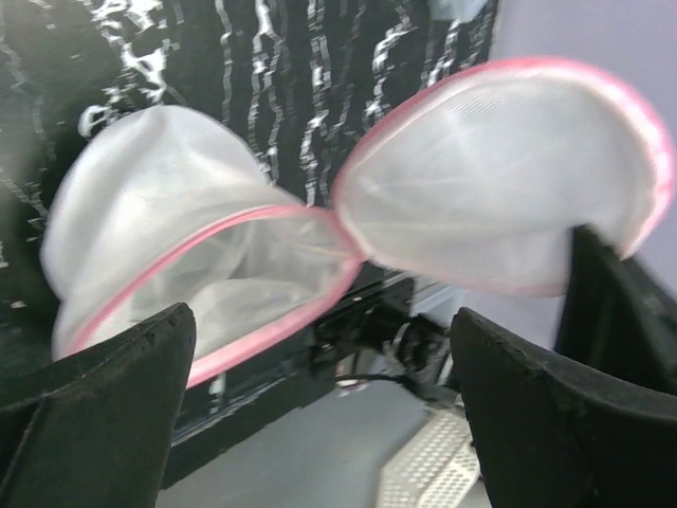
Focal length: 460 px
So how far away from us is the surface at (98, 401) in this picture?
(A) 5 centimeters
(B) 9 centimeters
(B) 9 centimeters
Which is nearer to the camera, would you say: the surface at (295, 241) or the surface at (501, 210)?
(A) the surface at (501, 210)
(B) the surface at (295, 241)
(A) the surface at (501, 210)
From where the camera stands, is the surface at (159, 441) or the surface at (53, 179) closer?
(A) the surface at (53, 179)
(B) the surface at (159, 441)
(B) the surface at (159, 441)
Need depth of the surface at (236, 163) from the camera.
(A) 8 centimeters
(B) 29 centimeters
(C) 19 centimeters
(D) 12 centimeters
(B) 29 centimeters
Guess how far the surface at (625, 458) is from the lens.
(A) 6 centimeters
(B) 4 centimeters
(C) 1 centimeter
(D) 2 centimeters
(A) 6 centimeters
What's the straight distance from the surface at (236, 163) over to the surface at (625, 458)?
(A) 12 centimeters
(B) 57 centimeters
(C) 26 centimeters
(C) 26 centimeters
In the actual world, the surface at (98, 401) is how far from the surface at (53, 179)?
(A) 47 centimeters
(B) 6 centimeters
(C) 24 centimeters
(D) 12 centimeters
(C) 24 centimeters
